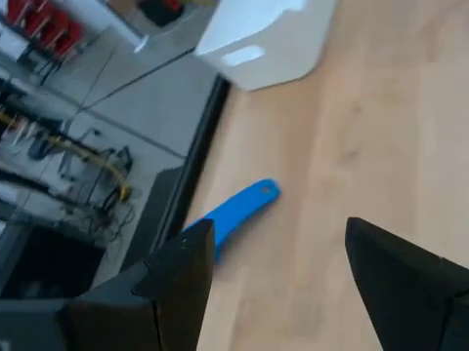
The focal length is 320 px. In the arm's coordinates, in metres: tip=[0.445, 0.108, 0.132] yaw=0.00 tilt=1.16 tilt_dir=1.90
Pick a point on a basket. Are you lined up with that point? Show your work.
Basket: pixel (266, 40)
Spot straight below the gripper: (404, 325)
Gap right in the picture ≈ -0.038 m
Gap up in the picture ≈ 0.273 m
Picture right, in the arm's axes = (cos(yaw), sin(yaw)) = (cos(0.00), sin(0.00)) = (1.000, 0.000)
Picture up, in the arm's axes = (-sin(yaw), cos(yaw)) = (0.000, 1.000)
Move = gap right * picture right + gap up * picture up = -0.038 * (1.000, 0.000) + 0.273 * (0.000, 1.000) = (-0.038, 0.273) m
New position = tip + move = (0.445, 0.108) + (-0.038, 0.273) = (0.407, 0.381) m
Length of the move = sqrt((-0.038)^2 + 0.273^2) = 0.276 m
Lined up (within 0.02 m)? 0.276 >= 0.02, so no
